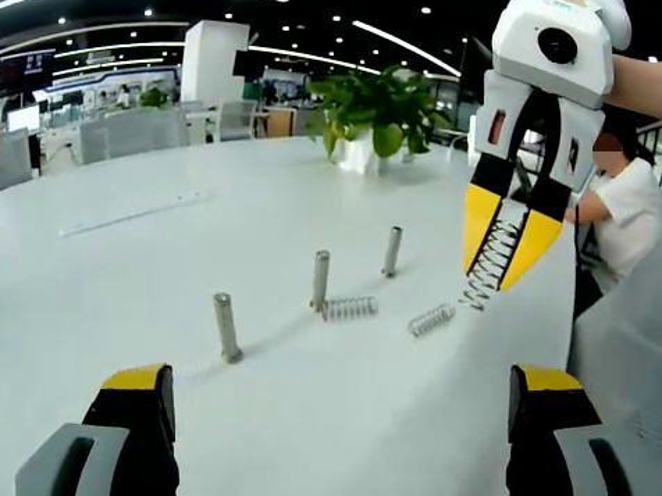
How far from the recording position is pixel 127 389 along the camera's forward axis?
7.2cm

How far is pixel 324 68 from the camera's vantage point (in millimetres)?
5494

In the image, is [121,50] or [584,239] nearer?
[584,239]

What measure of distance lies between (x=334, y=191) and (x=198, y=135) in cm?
257.9

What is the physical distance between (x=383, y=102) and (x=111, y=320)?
0.657 meters

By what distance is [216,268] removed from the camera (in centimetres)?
30.6

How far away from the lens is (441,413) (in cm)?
17.4

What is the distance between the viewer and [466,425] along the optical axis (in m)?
0.163

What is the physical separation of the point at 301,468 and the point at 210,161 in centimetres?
78.7

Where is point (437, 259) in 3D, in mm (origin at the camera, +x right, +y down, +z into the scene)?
(142, 15, 378)

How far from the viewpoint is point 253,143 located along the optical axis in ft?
3.505

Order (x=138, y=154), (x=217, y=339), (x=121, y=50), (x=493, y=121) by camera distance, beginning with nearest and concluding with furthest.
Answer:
(x=493, y=121) → (x=217, y=339) → (x=138, y=154) → (x=121, y=50)

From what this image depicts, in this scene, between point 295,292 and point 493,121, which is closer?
point 493,121

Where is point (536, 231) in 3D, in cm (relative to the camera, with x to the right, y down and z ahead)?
(10.6, -0.8, 12.6)

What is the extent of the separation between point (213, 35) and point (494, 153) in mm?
5367

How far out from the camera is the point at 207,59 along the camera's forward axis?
3798mm

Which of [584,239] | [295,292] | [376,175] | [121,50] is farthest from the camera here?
[121,50]

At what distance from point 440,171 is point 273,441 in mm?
968

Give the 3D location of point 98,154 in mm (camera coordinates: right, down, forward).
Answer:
(-813, -319, 751)

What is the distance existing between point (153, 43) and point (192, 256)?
20.933ft

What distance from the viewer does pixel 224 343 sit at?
192mm

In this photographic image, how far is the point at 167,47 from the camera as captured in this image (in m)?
4.275

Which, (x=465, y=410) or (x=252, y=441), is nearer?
(x=252, y=441)
